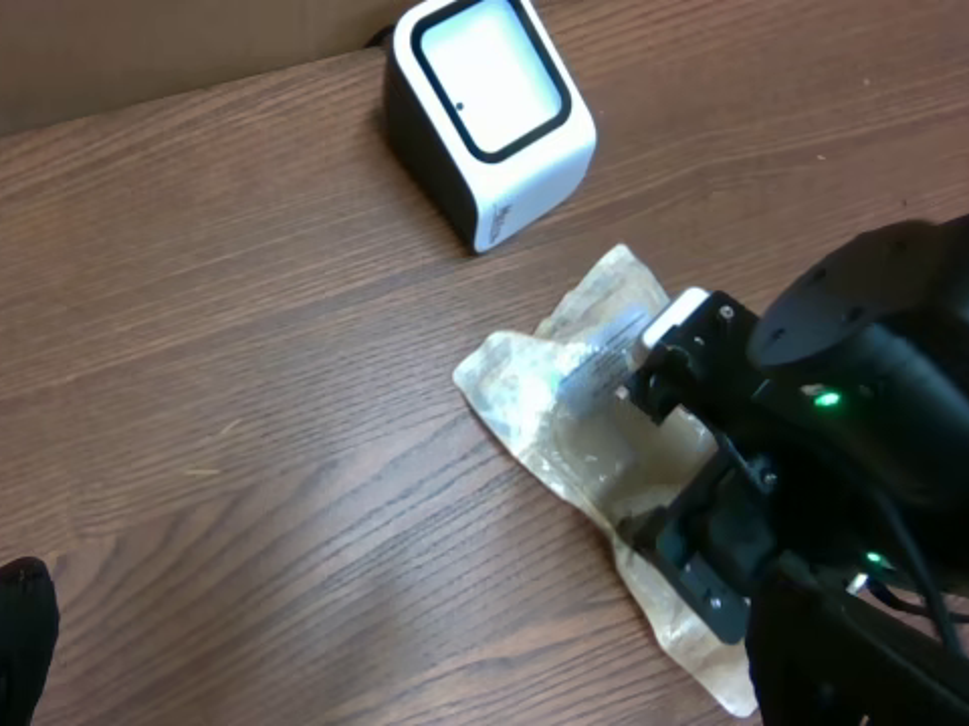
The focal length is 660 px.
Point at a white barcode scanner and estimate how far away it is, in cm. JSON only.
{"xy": [491, 128], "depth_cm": 35.2}
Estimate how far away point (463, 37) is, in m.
0.35
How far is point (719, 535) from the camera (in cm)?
25.6
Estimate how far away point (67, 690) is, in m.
0.32
